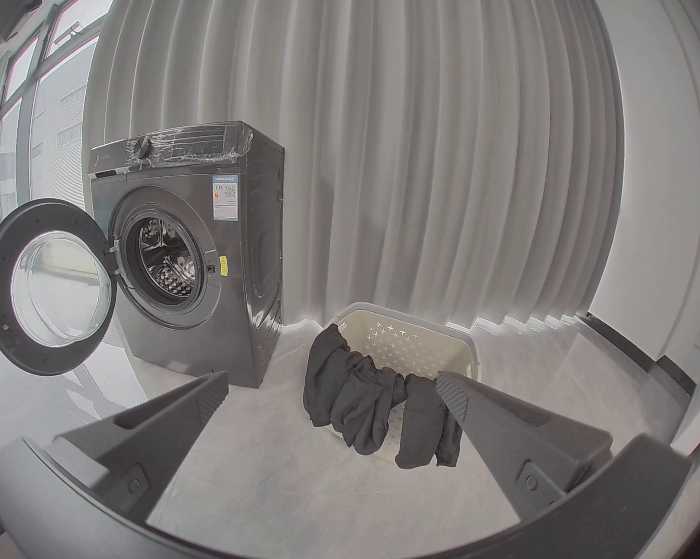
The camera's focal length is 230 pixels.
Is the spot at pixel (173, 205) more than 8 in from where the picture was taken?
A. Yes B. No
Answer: A. Yes
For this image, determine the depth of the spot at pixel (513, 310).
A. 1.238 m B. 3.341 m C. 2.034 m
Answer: A. 1.238 m
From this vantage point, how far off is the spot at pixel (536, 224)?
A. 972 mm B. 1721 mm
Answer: A. 972 mm
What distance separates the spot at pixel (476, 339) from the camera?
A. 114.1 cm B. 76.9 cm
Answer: A. 114.1 cm
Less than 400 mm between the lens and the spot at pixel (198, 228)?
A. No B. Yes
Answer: A. No
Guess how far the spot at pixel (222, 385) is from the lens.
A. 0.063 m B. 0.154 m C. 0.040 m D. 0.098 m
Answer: D. 0.098 m
